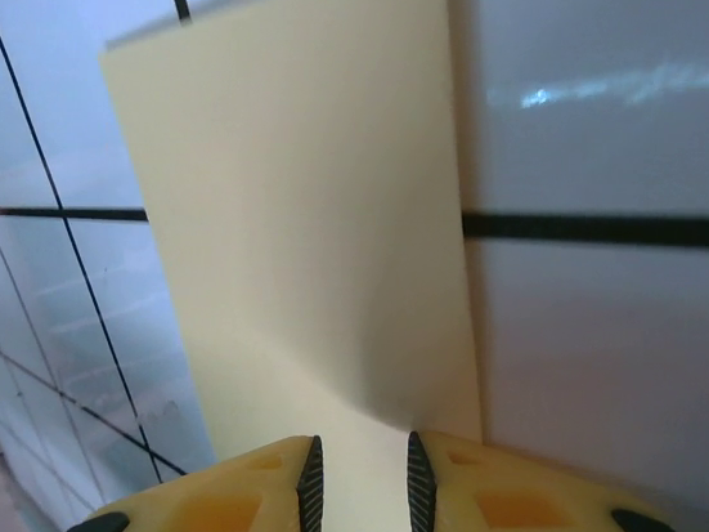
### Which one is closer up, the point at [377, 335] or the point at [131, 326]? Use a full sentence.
Of the point at [377, 335] and the point at [131, 326], the one in front from the camera's view is the point at [377, 335].

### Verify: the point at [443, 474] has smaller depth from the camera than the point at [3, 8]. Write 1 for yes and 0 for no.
1

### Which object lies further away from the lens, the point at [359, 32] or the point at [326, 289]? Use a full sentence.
Of the two, the point at [359, 32] and the point at [326, 289], the farther is the point at [326, 289].

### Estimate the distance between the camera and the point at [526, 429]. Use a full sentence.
The point at [526, 429] is at a depth of 3.1 in.

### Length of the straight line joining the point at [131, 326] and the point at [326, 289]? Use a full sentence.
The Euclidean distance from the point at [131, 326] to the point at [326, 289] measures 4.0 in.

